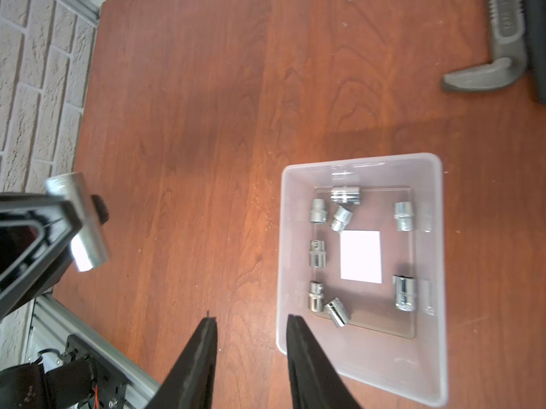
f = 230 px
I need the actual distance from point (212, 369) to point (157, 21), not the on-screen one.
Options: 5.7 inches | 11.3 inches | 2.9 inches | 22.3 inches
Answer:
22.3 inches
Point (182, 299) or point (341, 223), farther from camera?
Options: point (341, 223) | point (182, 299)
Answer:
point (182, 299)
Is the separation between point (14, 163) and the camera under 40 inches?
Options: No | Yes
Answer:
Yes
